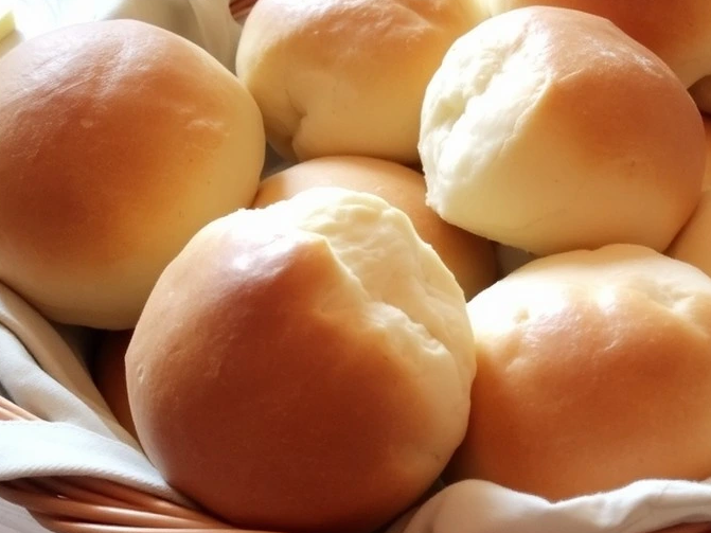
The real width of the dinner roll seen at 303,367 is roughly 0.07 m.
The z-distance from the camera to the dinner roll seen at 303,367 is 0.27 m.
